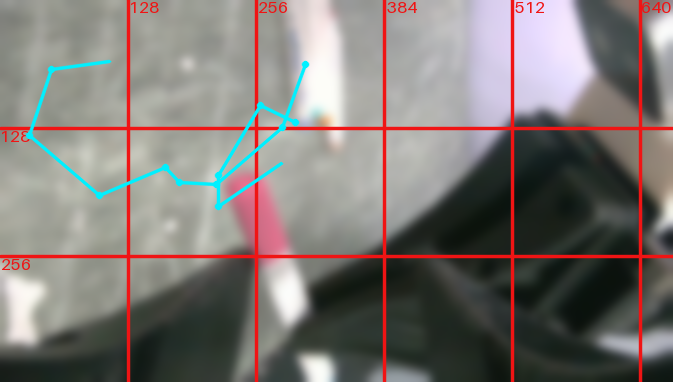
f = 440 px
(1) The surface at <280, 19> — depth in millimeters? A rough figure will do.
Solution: 319
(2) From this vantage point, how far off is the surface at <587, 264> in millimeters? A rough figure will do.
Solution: 139
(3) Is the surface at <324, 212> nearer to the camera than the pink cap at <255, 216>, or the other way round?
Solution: pink cap at <255, 216>
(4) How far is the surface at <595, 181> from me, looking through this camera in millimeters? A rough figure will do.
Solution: 135
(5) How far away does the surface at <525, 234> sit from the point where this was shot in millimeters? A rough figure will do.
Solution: 141
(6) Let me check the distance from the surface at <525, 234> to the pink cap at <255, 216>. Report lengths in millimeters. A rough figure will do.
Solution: 87
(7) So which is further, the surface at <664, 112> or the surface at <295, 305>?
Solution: surface at <295, 305>
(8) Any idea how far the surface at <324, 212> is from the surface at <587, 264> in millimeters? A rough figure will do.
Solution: 268
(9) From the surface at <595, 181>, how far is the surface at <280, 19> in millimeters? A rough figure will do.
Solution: 250
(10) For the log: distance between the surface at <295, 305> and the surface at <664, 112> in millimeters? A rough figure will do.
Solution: 135
